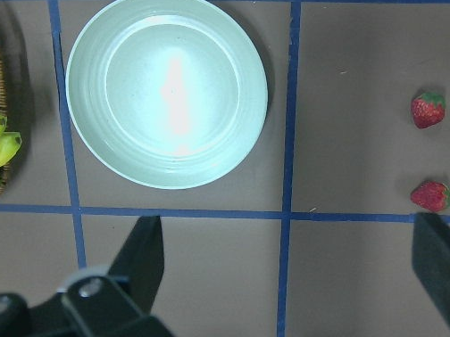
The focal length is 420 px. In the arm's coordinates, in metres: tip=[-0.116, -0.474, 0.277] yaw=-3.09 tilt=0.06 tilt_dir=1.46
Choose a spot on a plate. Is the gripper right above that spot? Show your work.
Plate: at (167, 89)
Spot straight below the gripper: (276, 87)
Error right in the image ≈ -0.111 m
Error up in the image ≈ 0.002 m
Image right, in the arm's axes = (cos(yaw), sin(yaw)) = (cos(-3.09), sin(-3.09)) = (-0.999, -0.052)
Image up, in the arm's axes = (-sin(yaw), cos(yaw)) = (0.052, -0.999)
Move = error right · image right + error up · image up = -0.111 · (-0.999, -0.052) + 0.002 · (0.052, -0.999) = (0.111, 0.004) m
Goal = tip + move = (-0.116, -0.474) + (0.111, 0.004) = (-0.005, -0.470) m
Distance to move = √(0.111² + 0.004²) = 0.111 m
Lined up (within 0.02 m)? 0.111 ≥ 0.02, so no
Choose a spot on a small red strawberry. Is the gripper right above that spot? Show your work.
Small red strawberry: at (431, 194)
Spot straight below the gripper: (276, 87)
Error right in the image ≈ 0.160 m
Error up in the image ≈ -0.113 m
Image right, in the arm's axes = (cos(yaw), sin(yaw)) = (cos(-3.09), sin(-3.09)) = (-0.999, -0.052)
Image up, in the arm's axes = (-sin(yaw), cos(yaw)) = (0.052, -0.999)
Move = error right · image right + error up · image up = 0.160 · (-0.999, -0.052) + (-0.113) · (0.052, -0.999) = (-0.166, 0.105) m
Goal = tip + move = (-0.116, -0.474) + (-0.166, 0.105) = (-0.282, -0.369) m
Distance to move = √((-0.166)² + 0.105²) = 0.196 m
Lined up (within 0.02 m)? 0.196 ≥ 0.02, so no
